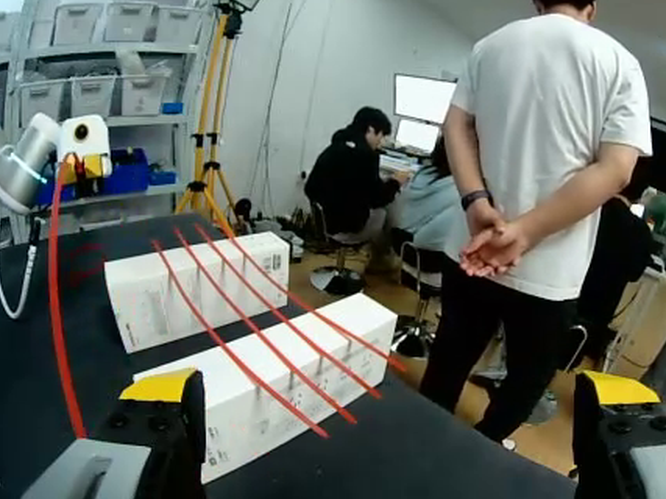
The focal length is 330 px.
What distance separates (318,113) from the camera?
292.3cm

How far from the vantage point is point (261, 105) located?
253.3 centimetres

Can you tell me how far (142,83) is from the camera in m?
1.41

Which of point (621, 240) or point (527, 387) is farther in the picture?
point (621, 240)

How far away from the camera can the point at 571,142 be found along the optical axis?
0.49 meters

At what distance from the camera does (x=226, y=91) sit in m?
2.29

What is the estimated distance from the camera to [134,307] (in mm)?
364

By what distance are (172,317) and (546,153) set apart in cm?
71.1

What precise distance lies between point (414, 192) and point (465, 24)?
365.2cm

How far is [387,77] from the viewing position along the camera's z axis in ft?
10.60

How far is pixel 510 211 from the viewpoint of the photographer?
61.4cm

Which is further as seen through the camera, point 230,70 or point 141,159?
point 230,70

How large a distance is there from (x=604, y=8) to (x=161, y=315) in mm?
3422

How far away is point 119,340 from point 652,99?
5.75m

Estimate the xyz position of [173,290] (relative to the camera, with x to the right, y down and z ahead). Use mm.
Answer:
(-212, 55, 397)

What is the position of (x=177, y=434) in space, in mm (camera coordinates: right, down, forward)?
(-43, 48, 70)

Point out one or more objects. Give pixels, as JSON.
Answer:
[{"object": "tape strands", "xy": [239, 320]}]

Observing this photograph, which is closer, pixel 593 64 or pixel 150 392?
pixel 150 392
